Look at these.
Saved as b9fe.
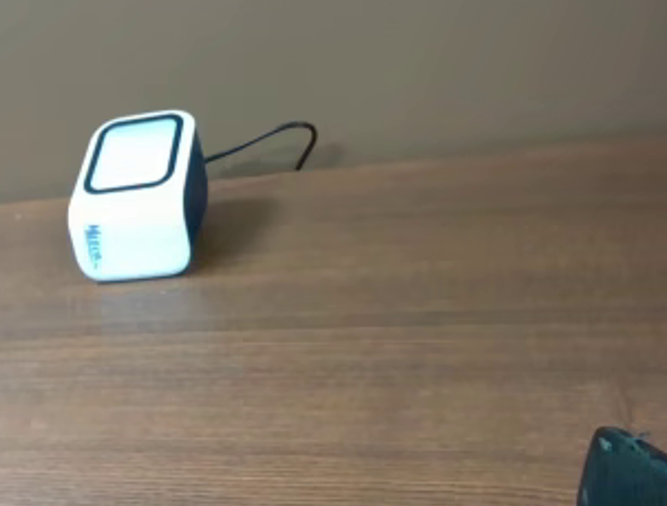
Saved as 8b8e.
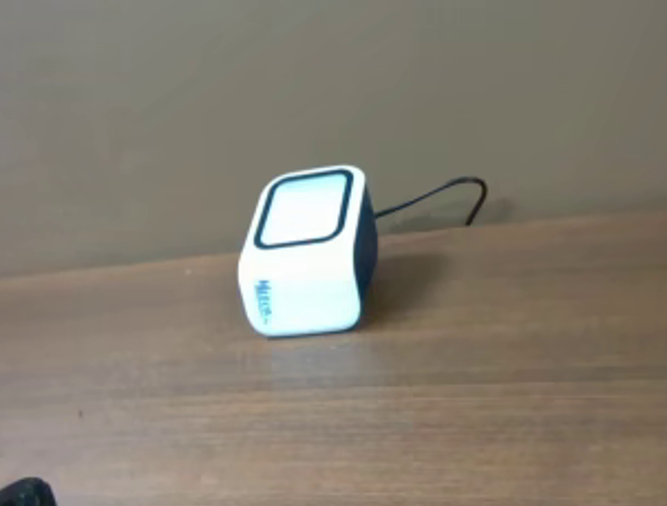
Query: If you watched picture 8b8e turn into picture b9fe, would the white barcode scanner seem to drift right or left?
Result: left
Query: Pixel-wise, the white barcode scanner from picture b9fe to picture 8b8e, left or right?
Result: right
